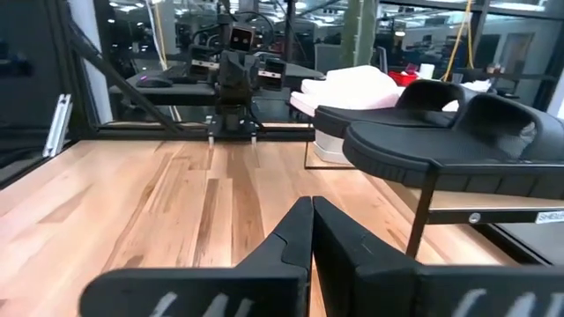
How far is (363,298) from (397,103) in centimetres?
34.7

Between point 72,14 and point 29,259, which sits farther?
point 72,14

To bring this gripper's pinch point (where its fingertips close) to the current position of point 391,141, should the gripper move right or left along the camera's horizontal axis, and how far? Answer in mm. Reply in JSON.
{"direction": "right", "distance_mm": 73}

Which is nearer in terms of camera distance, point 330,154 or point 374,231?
point 374,231

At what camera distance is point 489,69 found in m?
4.304

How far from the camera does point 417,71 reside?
257.0cm

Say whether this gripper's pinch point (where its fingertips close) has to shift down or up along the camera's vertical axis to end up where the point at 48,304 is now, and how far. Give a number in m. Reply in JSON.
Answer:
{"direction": "down", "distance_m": 0.119}

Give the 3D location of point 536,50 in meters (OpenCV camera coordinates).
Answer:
(3.776, -1.656, 4.302)

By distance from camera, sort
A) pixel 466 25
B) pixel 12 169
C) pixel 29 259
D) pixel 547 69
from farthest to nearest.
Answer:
pixel 547 69
pixel 466 25
pixel 12 169
pixel 29 259

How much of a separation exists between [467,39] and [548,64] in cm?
166.1

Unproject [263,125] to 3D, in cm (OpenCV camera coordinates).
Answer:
(-6.8, -9.3, 78.5)

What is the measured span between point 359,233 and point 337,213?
0.015 m

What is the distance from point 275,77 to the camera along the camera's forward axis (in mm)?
586

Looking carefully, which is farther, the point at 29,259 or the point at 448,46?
the point at 448,46

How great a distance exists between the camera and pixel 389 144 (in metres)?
0.223

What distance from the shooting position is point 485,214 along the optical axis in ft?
0.678

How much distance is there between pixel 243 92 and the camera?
0.697 m

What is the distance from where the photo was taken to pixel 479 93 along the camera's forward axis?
261 millimetres

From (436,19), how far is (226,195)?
4.419m

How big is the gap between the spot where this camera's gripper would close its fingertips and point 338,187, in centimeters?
43.5

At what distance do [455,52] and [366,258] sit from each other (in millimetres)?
4793

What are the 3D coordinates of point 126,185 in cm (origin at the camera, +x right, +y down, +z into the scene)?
(-28.1, 4.5, 49.4)

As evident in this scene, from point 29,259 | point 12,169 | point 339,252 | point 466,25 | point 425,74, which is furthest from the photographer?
point 466,25

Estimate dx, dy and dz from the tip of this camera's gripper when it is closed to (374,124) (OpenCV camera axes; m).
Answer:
(0.069, -0.051, 0.154)

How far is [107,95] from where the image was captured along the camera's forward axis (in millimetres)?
718

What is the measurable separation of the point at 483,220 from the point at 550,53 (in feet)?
19.372

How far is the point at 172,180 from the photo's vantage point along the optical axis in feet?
1.703
